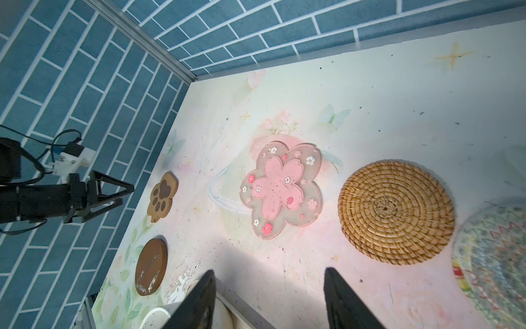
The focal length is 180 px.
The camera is 255 mm above the table.
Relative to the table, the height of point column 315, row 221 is 0 mm.
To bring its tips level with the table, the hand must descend 165 mm.
